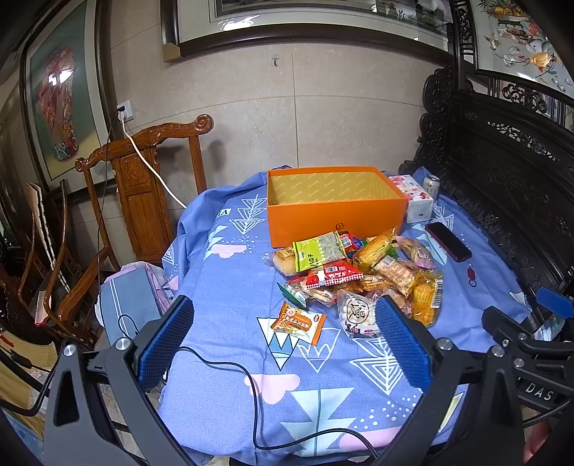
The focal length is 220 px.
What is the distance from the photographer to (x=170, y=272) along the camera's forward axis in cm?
70.2

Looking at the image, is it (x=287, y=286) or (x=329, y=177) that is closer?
(x=287, y=286)

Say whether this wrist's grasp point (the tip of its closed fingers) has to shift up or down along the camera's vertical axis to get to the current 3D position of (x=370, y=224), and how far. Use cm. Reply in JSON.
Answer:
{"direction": "up", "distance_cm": 6.2}

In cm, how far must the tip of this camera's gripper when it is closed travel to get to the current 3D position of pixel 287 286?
26.4

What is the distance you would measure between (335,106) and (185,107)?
525 millimetres

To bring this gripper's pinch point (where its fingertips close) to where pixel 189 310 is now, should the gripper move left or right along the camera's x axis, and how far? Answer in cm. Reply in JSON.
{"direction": "left", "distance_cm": 4.8}

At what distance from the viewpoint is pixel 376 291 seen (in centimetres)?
34.1

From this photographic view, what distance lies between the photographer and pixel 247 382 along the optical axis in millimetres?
281

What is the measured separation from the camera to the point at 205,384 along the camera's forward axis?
0.28 m

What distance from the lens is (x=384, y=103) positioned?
0.62m

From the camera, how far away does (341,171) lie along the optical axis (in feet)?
2.09

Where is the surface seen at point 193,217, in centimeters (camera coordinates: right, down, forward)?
(-27.6, -5.8, 63.1)

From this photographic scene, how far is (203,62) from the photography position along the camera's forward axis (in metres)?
0.53

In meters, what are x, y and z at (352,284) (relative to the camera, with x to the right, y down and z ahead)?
(0.116, 0.082, 0.356)

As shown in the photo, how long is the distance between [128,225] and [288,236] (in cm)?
66.3

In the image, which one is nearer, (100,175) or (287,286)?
(287,286)

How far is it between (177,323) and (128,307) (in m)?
0.70

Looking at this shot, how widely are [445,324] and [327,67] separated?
2.556ft

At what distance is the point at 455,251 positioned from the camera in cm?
45.6

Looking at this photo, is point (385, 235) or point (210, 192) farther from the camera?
point (210, 192)

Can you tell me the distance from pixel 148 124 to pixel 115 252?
83.1cm

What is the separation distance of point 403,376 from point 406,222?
0.45 meters

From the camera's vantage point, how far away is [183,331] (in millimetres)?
92

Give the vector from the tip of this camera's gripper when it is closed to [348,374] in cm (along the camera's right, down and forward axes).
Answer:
(9.6, 17.3, 14.4)

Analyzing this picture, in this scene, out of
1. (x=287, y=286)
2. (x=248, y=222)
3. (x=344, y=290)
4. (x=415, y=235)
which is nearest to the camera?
(x=344, y=290)

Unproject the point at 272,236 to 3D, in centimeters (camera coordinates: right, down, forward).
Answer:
(-2.7, 0.1, 50.4)

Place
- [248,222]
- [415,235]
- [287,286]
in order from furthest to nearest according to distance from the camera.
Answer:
[248,222] → [415,235] → [287,286]
